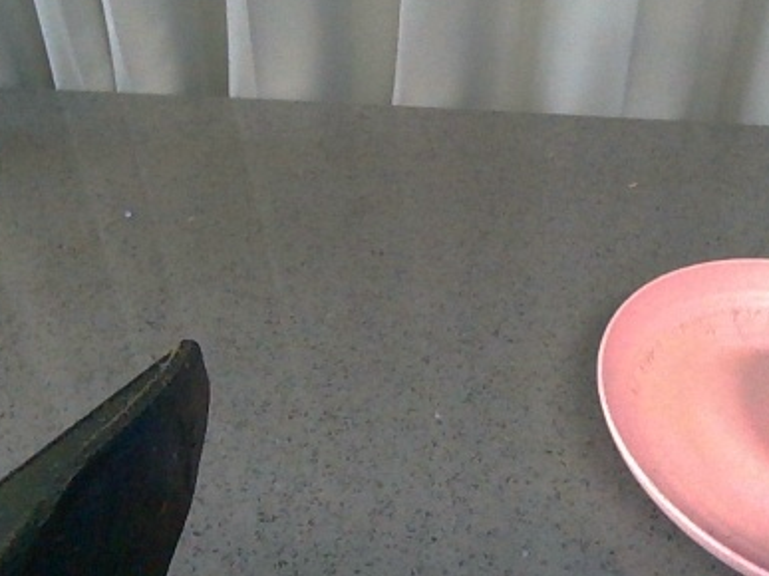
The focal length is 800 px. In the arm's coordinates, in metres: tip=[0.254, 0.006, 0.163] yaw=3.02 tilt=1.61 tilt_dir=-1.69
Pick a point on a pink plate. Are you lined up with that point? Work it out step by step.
Pink plate: at (696, 346)
Where the gripper would land if it went straight down: below the image
Gap right in the image ≈ 0.141 m
Gap up in the image ≈ 0.285 m
Image right, in the arm's axes = (cos(yaw), sin(yaw)) = (cos(3.02), sin(3.02)) = (-0.993, 0.121)
Image up, in the arm's axes = (-sin(yaw), cos(yaw)) = (-0.121, -0.993)
Move = gap right × image right + gap up × image up = 0.141 × (-0.993, 0.121) + 0.285 × (-0.121, -0.993) = (-0.174, -0.266) m
Target = tip + move = (0.254, 0.006) + (-0.174, -0.266) = (0.080, -0.260) m
Length of the move = √((-0.174)² + (-0.266)²) = 0.318 m
Lined up (within 0.02 m)? 0.318 ≥ 0.02, so no
